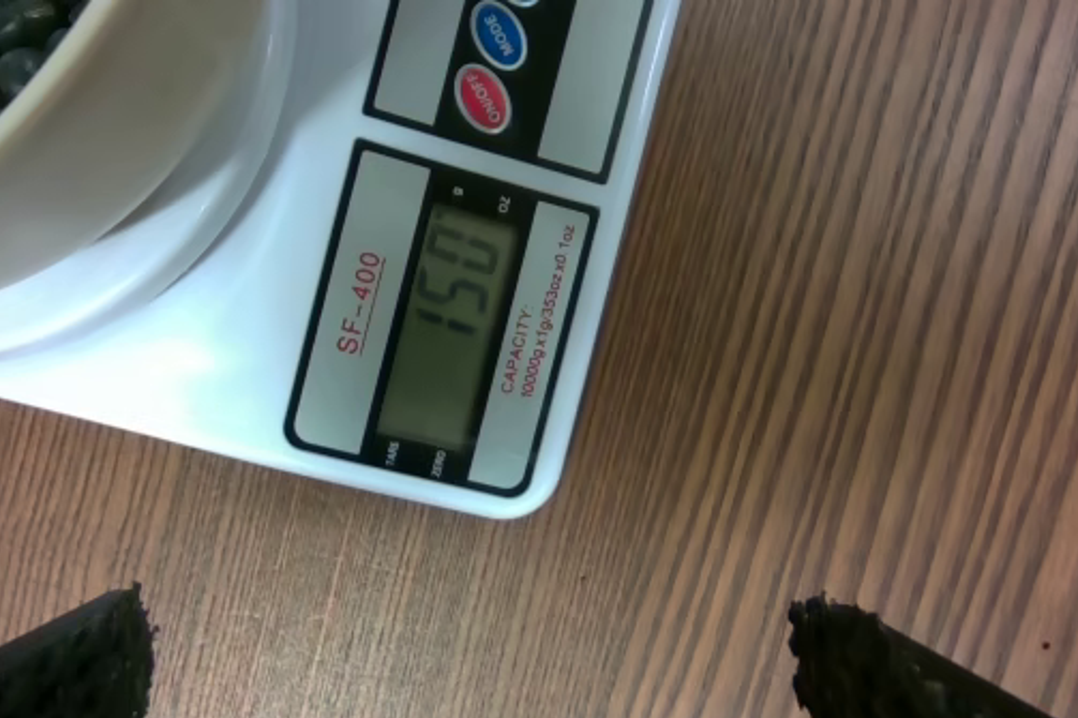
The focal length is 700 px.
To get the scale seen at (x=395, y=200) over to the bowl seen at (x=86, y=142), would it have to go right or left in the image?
left
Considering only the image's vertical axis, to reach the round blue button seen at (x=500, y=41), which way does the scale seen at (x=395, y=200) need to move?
up
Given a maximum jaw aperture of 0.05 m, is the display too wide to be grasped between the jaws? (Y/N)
N.
